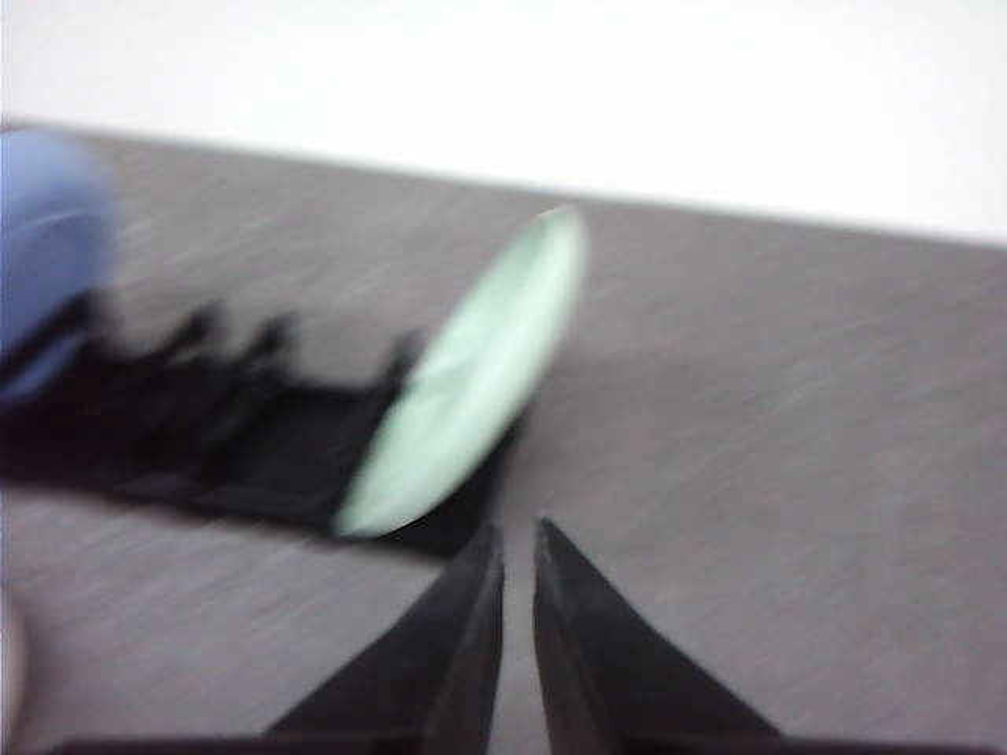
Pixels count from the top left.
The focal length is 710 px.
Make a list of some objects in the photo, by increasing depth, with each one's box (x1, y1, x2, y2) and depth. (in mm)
- light green plate: [334, 208, 587, 538], 300 mm
- blue cup: [0, 131, 112, 407], 410 mm

